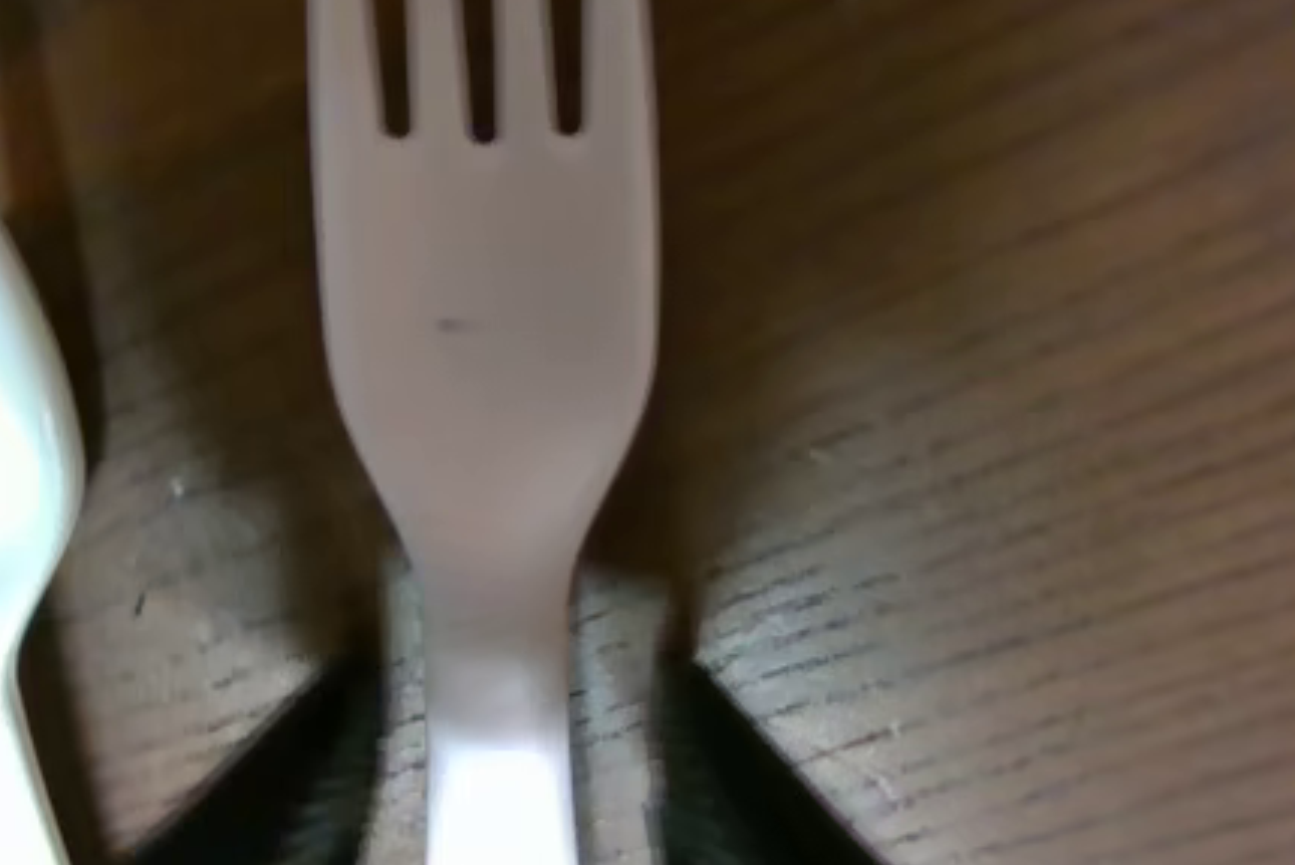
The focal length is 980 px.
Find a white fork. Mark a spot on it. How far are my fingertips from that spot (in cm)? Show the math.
Where the fingertips would meet: at (510, 732), depth ≈ 9.5 cm
White fork: at (483, 236), depth ≈ 7.7 cm
Forward = object depth − fingertip depth = 7.7 − 9.5 = -1.8 cm
Right of the fingertips ≈ -0.2 cm
Down from the fingertips ≈ -4.6 cm
Total distance = √(forward² + right² + down²) = √((-1.8)² + (-0.2)² + (-4.6)²) = 4.9 cm
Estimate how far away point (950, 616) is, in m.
0.09
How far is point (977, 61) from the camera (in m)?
0.07
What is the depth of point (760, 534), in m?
0.09
